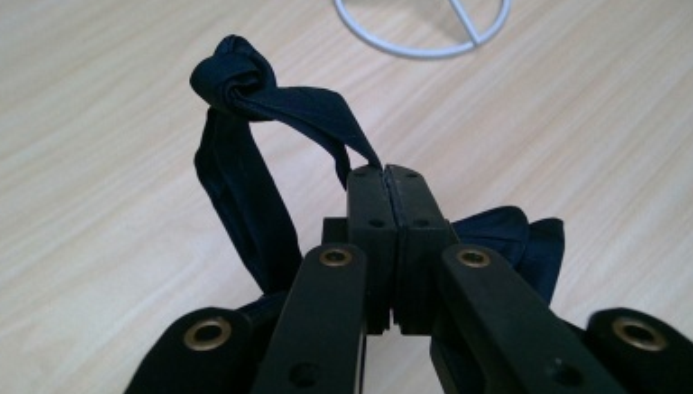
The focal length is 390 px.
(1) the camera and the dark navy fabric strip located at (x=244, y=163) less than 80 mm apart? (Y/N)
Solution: N
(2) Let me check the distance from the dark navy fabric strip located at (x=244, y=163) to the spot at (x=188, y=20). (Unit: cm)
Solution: Around 23.1 cm.
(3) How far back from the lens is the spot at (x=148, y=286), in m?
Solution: The camera is 0.220 m from the spot at (x=148, y=286).
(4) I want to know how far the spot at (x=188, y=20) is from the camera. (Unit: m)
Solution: Looks like 0.297 m.
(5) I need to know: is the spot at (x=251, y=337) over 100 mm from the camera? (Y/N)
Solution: N
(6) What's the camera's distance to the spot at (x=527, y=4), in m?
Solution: 0.302 m or so.
